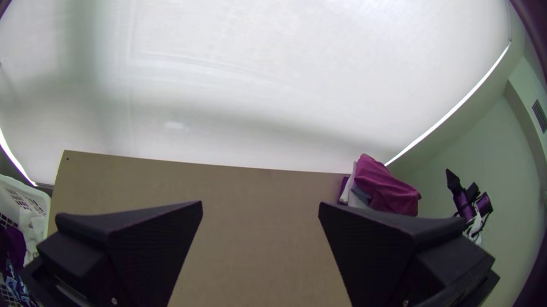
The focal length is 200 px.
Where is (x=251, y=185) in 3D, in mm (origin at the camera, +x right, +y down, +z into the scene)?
(-23, 78, 537)

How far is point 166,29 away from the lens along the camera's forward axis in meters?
0.248

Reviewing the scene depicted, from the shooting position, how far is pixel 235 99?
0.426 metres

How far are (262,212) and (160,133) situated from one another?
0.336m

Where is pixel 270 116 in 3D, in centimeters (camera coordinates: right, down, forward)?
(2.8, -10.4, 49.6)

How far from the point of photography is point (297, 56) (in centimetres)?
35.7

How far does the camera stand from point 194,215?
0.307 feet

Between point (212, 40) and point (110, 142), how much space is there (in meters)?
0.391

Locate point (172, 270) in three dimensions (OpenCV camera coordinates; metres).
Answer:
(-0.038, 0.050, 0.070)

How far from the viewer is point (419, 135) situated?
80.2cm

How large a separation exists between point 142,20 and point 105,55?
0.338 feet

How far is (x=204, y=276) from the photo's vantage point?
0.355m

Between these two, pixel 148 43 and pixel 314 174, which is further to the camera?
pixel 314 174

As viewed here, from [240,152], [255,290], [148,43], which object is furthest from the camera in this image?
[240,152]

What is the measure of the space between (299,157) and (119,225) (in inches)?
26.82

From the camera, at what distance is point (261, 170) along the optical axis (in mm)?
578

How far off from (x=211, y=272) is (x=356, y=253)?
39.5 cm

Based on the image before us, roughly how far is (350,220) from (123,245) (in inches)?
3.37

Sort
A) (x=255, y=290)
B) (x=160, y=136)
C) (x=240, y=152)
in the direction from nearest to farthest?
1. (x=255, y=290)
2. (x=160, y=136)
3. (x=240, y=152)

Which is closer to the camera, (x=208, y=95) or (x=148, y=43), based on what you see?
(x=148, y=43)

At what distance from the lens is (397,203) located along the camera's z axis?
55.5 centimetres

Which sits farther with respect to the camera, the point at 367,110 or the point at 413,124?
the point at 413,124

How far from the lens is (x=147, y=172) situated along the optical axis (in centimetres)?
42.3
